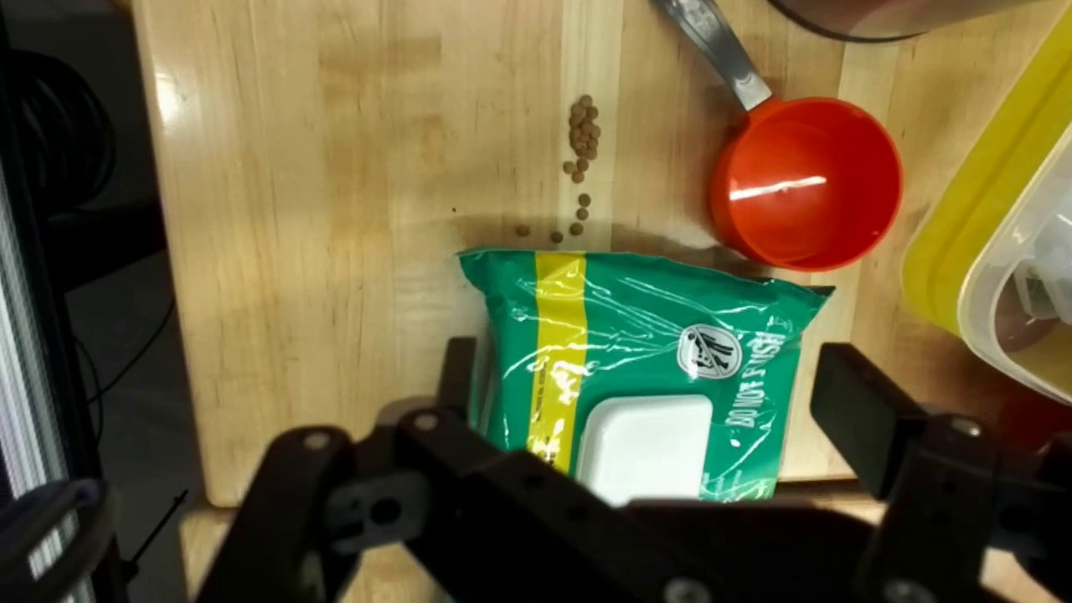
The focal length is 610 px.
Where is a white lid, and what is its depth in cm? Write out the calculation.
Pixel: (650, 444)
Endpoints: (579, 451), (706, 448)
Size in pixels = sqrt((706 - 579)^2 + (451 - 448)^2) = 127 px
True size ≈ 6.1 cm
Distance from the camera = focal length * true size / size in pixels = 610 * 6.1 / 127 = 29.3 cm
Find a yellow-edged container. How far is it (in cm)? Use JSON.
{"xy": [963, 251], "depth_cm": 26.8}
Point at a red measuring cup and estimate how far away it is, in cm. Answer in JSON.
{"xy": [807, 185], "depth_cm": 28.2}
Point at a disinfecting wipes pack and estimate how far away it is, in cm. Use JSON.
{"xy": [637, 309], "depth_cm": 26.8}
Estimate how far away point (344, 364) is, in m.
0.305
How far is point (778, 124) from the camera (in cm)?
27.0
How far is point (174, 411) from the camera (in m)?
1.277
